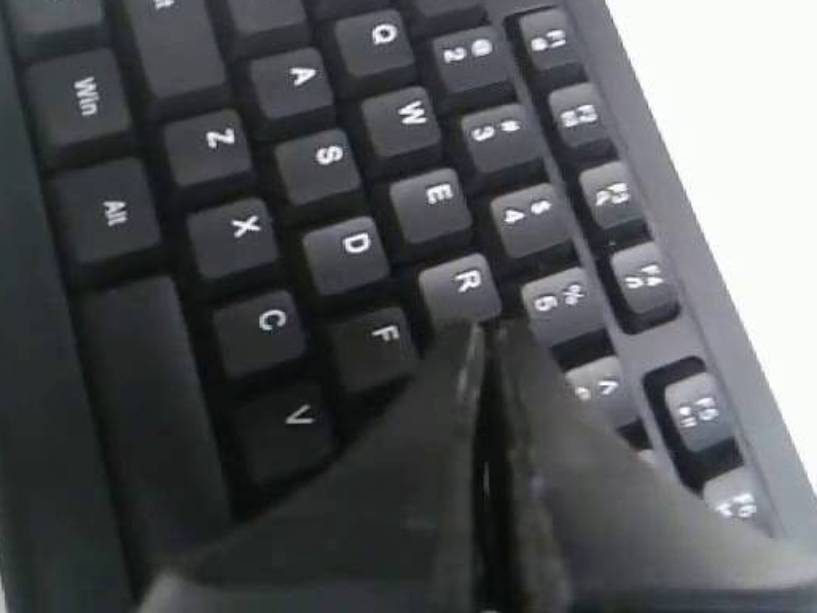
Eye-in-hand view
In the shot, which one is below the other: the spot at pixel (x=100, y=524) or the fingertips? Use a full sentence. The spot at pixel (x=100, y=524) appears below the fingertips in the shot.
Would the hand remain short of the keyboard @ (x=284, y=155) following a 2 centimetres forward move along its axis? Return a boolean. True
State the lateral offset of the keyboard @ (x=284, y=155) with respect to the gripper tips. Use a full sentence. The arm's lateral step to align the jaws with the keyboard @ (x=284, y=155) is 3.9 centimetres to the left.
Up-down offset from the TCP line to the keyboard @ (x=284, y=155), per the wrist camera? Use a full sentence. Seen from the wrist camera, the keyboard @ (x=284, y=155) sits off the gripper axis vertically, at 2.8 centimetres up.
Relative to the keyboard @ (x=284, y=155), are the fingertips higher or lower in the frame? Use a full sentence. The fingertips are lower in the frame.
